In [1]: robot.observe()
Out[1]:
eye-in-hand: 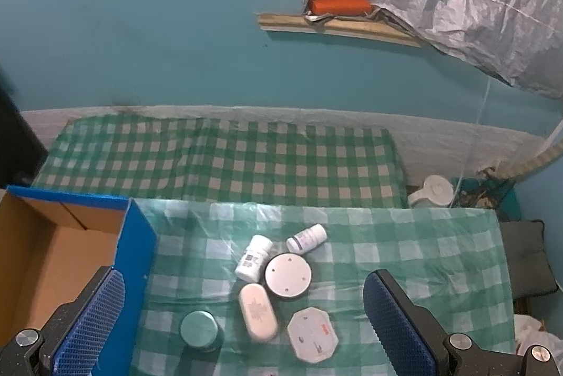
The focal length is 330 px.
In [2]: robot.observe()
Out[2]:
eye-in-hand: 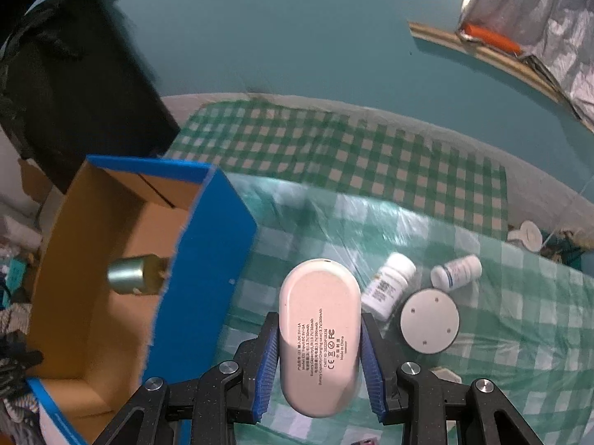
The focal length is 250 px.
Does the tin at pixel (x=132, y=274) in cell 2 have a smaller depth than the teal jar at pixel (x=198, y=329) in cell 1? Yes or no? yes
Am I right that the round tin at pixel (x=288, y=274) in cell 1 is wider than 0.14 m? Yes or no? no
